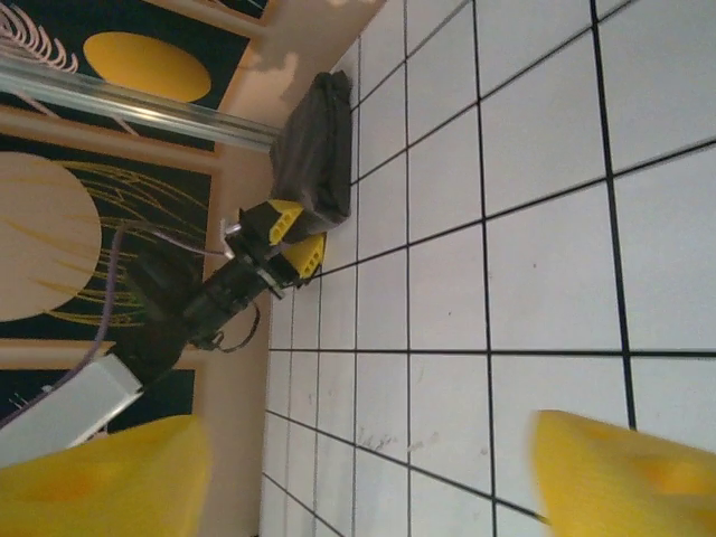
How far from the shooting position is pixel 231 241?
51.3cm

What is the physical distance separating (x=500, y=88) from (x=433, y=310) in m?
0.184

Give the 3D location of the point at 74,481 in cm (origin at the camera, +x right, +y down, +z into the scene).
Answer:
(-4.6, 3.4, 7.0)

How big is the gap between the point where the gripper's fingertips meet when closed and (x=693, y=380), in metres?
0.194

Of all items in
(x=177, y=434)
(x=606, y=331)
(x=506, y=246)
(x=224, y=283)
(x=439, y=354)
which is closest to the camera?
(x=177, y=434)

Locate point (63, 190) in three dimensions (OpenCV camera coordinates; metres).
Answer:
(-0.472, -0.132, 0.702)

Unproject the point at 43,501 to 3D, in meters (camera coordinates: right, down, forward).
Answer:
(-0.044, 0.032, 0.061)

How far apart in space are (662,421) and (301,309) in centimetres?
49.1

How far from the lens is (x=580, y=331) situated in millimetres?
259

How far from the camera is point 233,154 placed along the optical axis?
32.76 inches

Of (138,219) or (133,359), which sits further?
(138,219)

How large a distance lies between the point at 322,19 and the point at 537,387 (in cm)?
51.7

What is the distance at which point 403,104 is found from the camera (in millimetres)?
455

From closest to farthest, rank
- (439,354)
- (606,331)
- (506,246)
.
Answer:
(606,331)
(506,246)
(439,354)

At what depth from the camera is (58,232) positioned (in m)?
0.691

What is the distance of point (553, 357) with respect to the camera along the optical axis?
0.272 meters

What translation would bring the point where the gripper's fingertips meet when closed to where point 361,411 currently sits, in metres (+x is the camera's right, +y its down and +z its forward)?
(0.003, 0.112, 0.376)

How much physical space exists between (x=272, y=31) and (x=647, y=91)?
19.72 inches

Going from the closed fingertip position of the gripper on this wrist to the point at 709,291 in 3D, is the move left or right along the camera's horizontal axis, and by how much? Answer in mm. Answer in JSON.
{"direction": "right", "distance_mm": 162}

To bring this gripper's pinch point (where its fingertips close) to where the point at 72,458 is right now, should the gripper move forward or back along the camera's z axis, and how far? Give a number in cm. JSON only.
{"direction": "back", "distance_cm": 2.2}

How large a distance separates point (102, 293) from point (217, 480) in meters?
0.359

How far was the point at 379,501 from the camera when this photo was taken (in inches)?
16.66

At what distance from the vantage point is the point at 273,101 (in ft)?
2.472

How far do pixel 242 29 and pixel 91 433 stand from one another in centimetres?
52.1

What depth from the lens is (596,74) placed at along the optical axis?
0.265 metres

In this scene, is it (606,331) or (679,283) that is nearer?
(679,283)

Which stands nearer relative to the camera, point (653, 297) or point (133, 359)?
point (653, 297)
